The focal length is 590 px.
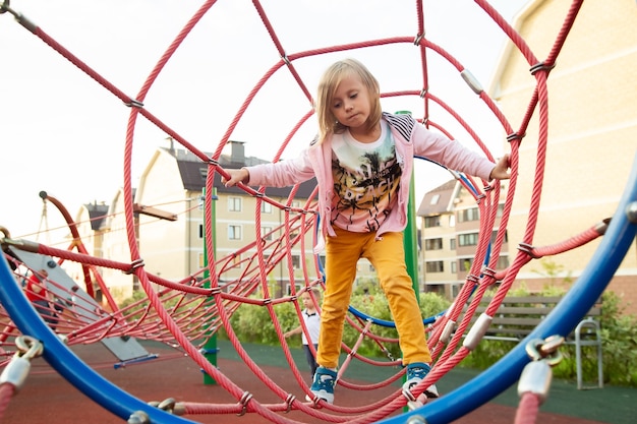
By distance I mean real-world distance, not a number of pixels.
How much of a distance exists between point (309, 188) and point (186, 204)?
7114mm

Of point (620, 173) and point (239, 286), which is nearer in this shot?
point (239, 286)

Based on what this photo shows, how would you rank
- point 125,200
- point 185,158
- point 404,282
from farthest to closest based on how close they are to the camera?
point 185,158 → point 404,282 → point 125,200

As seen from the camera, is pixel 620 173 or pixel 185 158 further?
pixel 185 158

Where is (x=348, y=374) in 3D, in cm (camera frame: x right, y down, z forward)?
(31, 167, 611)

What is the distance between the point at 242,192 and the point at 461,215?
13.6m

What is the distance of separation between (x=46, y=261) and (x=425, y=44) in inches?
155

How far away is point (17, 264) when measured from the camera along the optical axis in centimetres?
369

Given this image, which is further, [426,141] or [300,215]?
[300,215]

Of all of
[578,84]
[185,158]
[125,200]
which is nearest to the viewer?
[125,200]

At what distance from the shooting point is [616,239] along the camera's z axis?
0.96m

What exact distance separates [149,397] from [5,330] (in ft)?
5.09

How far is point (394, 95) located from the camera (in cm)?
328

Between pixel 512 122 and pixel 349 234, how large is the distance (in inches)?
378

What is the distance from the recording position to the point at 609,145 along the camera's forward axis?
9.65m

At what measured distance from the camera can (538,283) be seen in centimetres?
1065

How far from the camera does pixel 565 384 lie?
4.95 m

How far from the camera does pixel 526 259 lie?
5.21 ft

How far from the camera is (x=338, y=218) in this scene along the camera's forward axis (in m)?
2.09

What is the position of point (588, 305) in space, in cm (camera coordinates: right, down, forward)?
(45, 16, 99)

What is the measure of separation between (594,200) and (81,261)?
993 cm

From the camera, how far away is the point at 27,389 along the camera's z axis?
217 inches

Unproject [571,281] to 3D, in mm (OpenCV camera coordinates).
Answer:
(3441, 941, 8094)
